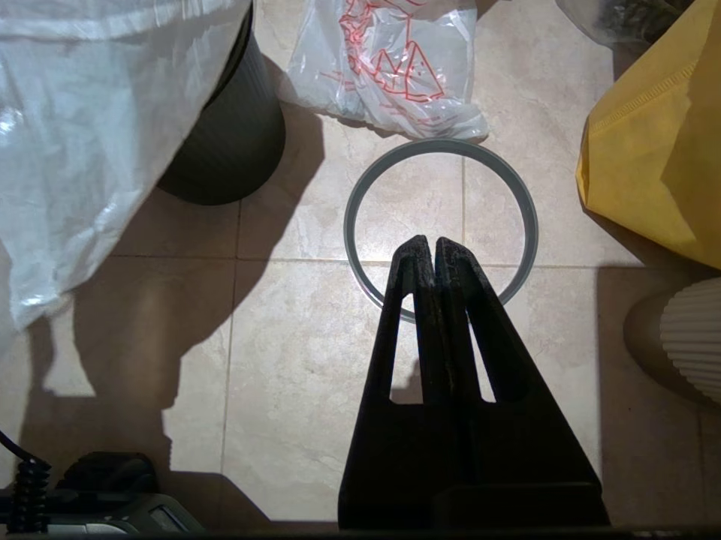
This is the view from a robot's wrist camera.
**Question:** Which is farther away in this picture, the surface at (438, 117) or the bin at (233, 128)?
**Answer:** The surface at (438, 117).

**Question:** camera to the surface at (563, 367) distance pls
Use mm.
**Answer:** Approx. 608 millimetres.

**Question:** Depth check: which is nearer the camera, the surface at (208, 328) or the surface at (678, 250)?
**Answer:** The surface at (678, 250).

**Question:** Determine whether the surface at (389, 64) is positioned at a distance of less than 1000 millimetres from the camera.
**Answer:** Yep.

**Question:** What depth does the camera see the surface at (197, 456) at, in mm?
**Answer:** Approx. 632 millimetres.

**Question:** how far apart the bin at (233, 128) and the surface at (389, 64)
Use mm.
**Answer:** Approx. 217 millimetres.

